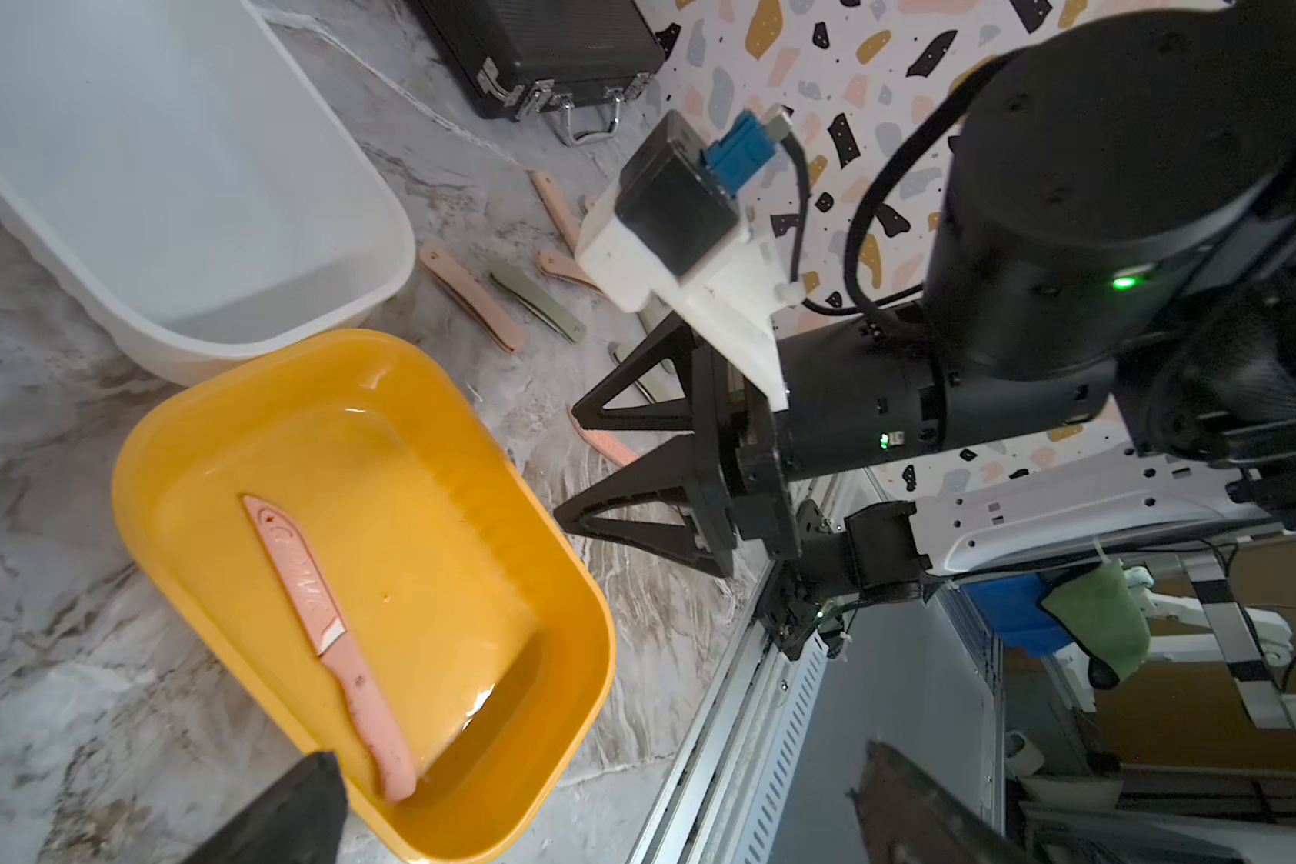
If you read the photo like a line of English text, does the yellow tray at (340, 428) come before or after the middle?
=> Before.
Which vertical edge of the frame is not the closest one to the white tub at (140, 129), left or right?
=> Right.
